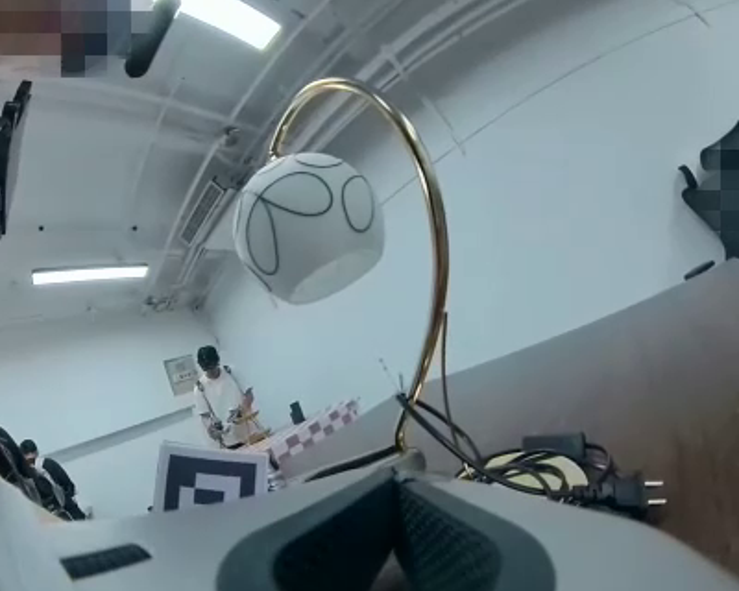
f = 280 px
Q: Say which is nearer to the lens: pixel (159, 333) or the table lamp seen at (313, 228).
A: the table lamp seen at (313, 228)
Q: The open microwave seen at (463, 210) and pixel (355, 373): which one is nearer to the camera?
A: not in frame
